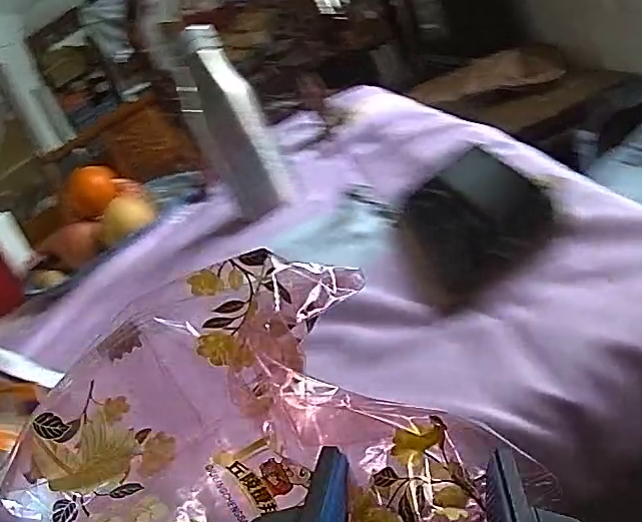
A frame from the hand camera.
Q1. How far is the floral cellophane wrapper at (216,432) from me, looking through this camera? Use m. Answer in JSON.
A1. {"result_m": 0.131}

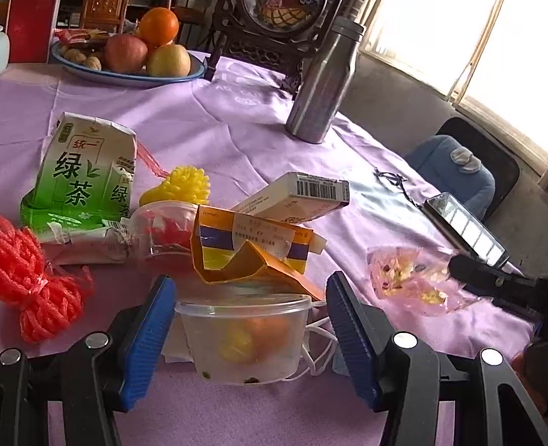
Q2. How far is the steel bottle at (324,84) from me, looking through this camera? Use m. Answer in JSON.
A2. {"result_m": 0.447}

